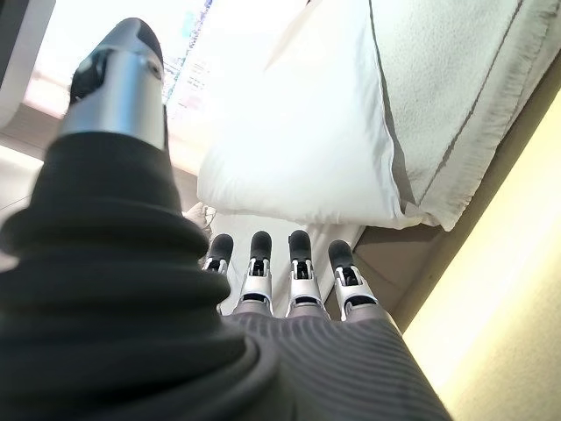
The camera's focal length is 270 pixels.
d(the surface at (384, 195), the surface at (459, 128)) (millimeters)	194
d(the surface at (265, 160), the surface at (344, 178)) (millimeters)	404
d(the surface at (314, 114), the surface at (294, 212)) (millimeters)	289
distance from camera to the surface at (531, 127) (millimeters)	533
